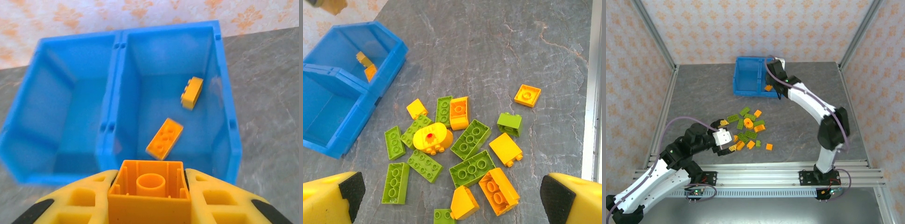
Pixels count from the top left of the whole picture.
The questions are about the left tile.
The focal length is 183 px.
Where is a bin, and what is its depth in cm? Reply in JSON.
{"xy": [224, 92], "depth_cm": 22.2}
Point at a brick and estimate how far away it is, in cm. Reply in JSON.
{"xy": [149, 191], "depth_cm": 7.1}
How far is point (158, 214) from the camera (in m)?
0.061
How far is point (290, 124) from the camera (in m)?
0.302
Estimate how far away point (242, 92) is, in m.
0.340
